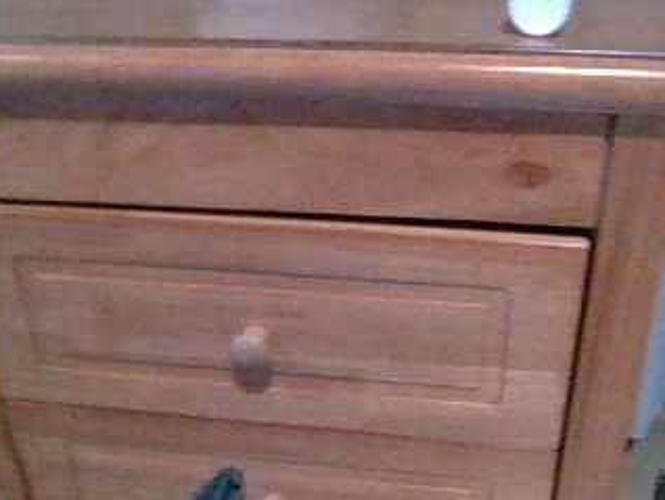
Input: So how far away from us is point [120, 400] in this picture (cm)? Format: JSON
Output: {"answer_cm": 57.1}
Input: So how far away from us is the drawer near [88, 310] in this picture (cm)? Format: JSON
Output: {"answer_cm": 54.2}
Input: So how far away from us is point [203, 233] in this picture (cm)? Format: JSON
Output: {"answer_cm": 49.7}
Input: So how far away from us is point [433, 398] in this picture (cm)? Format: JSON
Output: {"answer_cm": 51.5}
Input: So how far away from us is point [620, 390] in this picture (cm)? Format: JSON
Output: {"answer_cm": 48.4}
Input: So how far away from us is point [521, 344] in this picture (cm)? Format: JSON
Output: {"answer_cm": 48.6}
